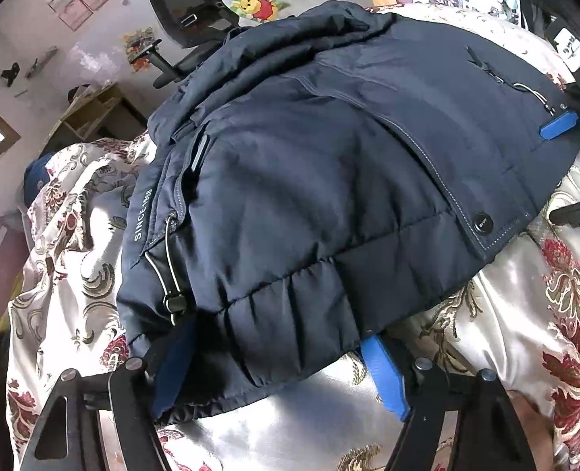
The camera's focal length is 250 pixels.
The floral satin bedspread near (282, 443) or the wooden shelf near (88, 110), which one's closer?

Going with the floral satin bedspread.

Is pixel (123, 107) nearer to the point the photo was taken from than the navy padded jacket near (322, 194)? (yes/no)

no

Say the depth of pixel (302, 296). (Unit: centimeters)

The camera is 9.5 cm from pixel (302, 296).

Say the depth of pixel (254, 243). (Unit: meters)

Depth: 0.104 m.

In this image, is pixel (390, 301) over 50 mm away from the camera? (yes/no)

yes

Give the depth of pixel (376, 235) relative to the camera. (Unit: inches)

4.2 in, roughly.

